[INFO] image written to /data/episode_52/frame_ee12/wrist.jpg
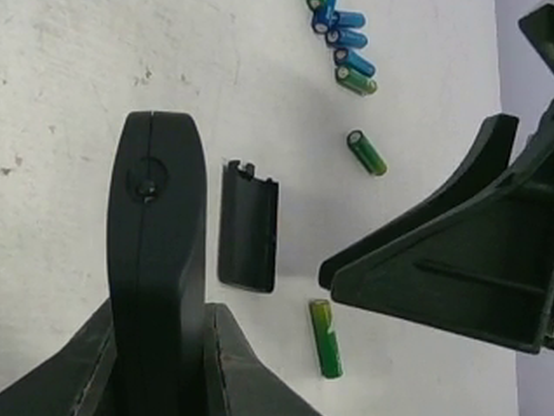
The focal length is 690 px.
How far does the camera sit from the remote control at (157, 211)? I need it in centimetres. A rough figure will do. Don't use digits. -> Nine centimetres
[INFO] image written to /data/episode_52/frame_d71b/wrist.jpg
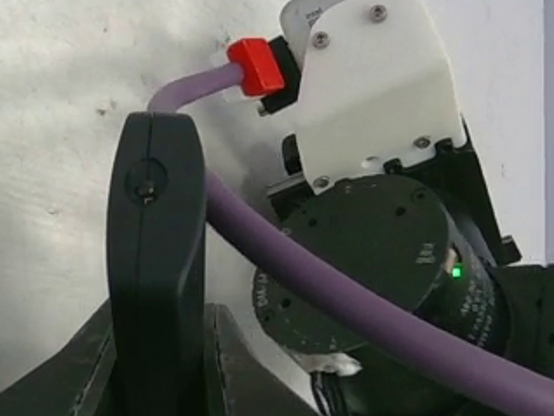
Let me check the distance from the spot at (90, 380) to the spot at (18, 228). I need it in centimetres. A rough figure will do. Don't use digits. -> Eleven centimetres
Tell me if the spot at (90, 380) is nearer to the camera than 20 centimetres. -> Yes
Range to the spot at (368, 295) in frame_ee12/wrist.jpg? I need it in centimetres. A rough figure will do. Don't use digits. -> Twenty-eight centimetres
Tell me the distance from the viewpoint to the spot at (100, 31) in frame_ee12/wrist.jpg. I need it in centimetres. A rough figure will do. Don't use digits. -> Twenty-five centimetres
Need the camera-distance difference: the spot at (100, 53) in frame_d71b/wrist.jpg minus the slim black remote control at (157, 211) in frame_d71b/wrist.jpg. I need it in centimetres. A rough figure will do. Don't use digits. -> Fourteen centimetres
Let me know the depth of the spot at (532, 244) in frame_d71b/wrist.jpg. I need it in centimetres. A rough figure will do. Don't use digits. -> Seventy-six centimetres
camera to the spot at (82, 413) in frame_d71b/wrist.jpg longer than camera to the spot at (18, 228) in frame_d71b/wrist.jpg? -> No
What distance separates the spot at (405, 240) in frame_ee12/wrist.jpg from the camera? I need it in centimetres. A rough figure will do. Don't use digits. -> Twenty-eight centimetres
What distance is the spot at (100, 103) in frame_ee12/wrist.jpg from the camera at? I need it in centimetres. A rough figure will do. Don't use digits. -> Twenty-five centimetres
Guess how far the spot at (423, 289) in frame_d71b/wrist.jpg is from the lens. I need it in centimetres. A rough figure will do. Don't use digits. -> Sixteen centimetres
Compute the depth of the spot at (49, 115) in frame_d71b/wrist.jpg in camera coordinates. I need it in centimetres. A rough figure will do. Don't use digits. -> Twenty-one centimetres
